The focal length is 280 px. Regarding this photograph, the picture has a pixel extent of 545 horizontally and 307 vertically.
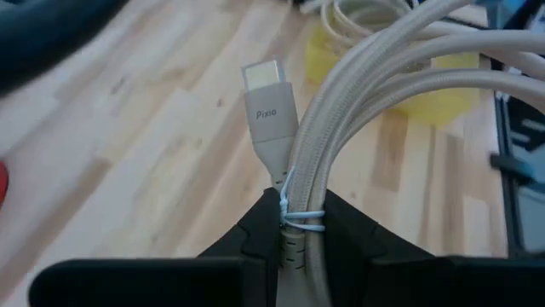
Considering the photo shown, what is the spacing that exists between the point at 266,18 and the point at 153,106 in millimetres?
294

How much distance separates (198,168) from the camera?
360 millimetres

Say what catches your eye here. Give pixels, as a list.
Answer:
- thin pale-blue twist tie [307, 214]

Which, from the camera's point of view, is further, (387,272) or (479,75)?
(479,75)

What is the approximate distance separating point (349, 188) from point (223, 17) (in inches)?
16.08

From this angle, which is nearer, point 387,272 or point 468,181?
point 387,272

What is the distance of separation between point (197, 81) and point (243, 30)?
0.517ft

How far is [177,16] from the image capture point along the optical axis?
0.525 metres

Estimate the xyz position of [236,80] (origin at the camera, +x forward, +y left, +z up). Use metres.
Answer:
(0.449, 0.062, 0.123)

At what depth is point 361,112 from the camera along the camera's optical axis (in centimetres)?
10.5

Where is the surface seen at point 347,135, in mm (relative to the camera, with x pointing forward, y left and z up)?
(104, -27, 8)

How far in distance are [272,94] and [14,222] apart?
36.3 centimetres

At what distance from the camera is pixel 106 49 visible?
18.08 inches

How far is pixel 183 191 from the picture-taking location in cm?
34.2

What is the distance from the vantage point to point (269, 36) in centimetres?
51.8

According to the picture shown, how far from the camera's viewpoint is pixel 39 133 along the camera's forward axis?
365 mm

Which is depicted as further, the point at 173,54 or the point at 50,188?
the point at 173,54

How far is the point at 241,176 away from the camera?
0.360m
